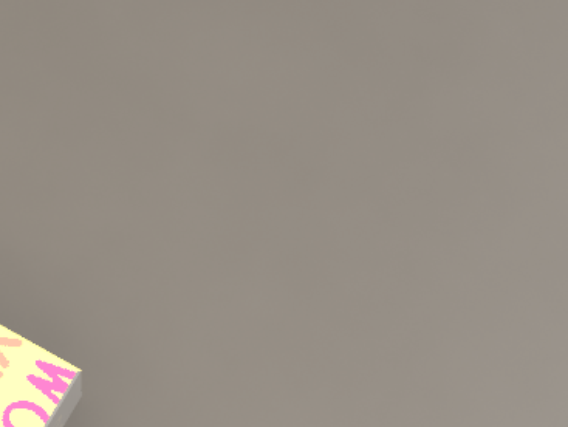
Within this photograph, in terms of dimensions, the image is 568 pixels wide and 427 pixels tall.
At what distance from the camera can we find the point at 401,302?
560mm

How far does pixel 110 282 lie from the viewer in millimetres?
553

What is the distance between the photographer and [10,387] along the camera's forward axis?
1.668 ft

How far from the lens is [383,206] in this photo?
1.868 ft

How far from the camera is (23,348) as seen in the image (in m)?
0.512

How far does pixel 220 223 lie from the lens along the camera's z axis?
0.563 metres
